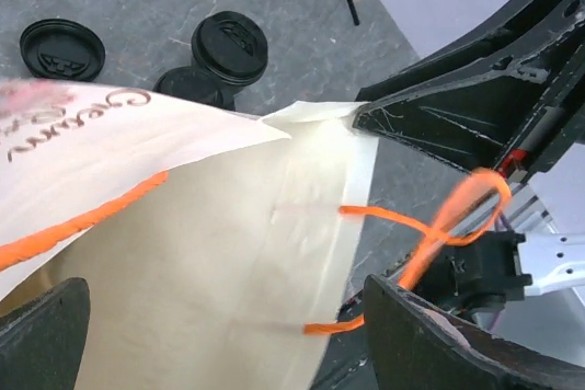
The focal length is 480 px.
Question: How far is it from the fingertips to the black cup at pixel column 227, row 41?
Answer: Around 0.439 meters

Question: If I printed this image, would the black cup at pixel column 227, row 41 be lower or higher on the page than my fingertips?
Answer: Higher

